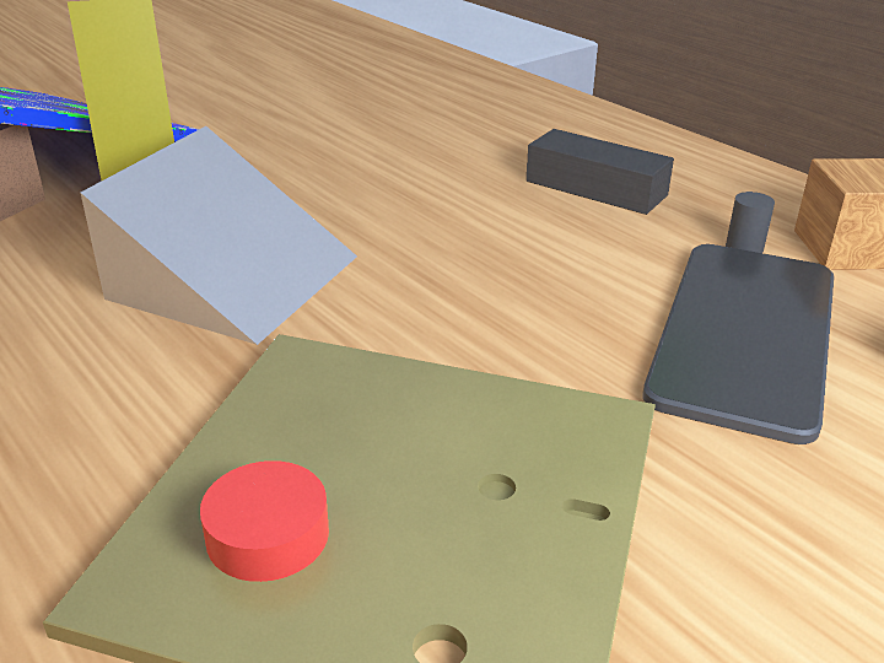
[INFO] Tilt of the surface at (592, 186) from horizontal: 90°
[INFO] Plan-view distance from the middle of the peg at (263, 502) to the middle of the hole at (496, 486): 8.9 cm
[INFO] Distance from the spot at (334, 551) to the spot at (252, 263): 20.1 cm
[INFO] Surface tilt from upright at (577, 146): 90°
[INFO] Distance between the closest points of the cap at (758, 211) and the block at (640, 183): 5.4 cm
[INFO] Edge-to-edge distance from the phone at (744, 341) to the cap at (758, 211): 0.6 cm
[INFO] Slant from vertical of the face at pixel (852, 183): 90°
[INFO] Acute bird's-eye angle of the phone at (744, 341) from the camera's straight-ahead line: 21°
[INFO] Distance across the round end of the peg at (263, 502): 4.4 cm
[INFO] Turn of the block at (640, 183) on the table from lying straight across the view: 34°
